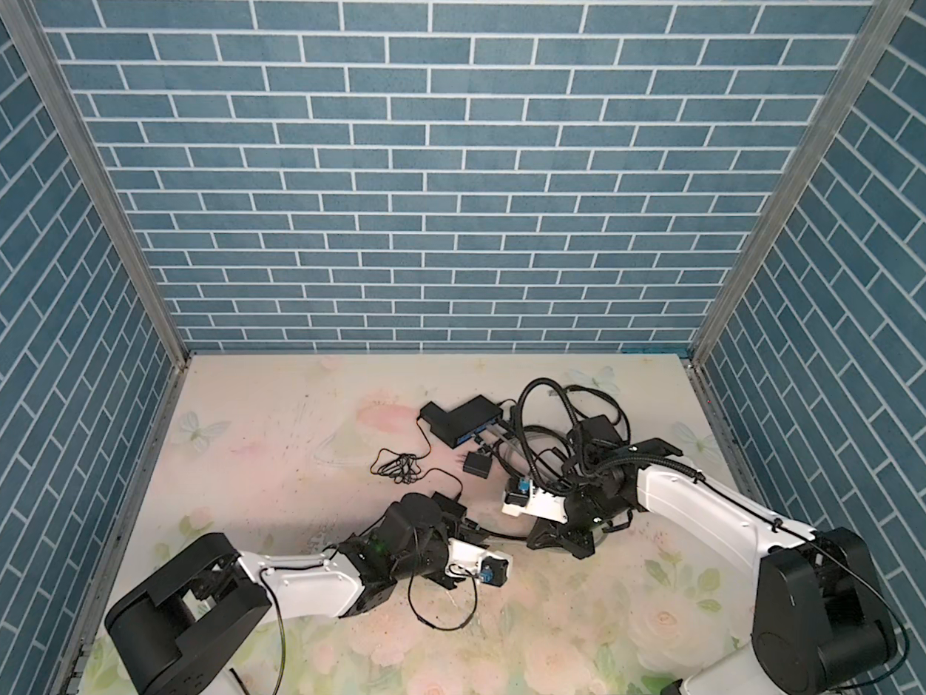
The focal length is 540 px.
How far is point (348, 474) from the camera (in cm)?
103.7
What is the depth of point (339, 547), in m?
0.67
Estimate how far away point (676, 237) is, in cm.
105.4
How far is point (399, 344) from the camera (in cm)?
126.9
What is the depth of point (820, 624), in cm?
45.2
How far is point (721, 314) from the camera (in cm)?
118.3
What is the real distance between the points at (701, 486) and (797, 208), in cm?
69.6
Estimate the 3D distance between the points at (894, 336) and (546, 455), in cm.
51.1
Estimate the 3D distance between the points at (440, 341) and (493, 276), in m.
0.21
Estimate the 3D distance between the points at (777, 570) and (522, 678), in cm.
47.3
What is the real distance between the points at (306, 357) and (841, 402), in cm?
100.2
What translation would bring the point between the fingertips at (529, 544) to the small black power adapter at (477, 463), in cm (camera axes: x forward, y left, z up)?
18.5, 6.1, 10.5
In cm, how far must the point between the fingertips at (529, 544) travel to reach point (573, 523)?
11.0
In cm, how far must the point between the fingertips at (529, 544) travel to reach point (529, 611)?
11.8
